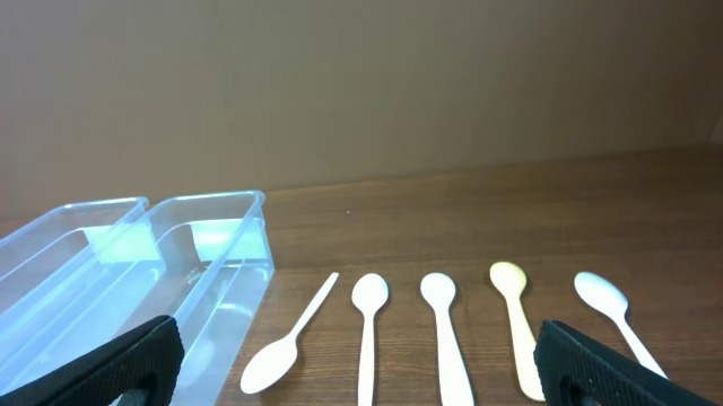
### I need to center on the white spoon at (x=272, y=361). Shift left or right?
left

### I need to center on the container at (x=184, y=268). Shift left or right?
left

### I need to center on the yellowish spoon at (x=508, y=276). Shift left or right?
right

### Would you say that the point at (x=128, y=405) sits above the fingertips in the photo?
no

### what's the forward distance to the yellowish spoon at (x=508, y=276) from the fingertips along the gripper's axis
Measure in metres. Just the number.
0.231

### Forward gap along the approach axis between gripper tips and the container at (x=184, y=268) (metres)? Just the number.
0.308

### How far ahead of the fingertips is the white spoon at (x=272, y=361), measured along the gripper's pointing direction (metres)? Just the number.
0.161

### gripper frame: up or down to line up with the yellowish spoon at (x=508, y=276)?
down

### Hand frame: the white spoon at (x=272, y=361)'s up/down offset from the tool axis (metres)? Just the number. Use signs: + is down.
0.190

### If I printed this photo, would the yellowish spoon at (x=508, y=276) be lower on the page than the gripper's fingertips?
no

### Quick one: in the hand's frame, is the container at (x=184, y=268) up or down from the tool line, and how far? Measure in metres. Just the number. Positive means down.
0.196

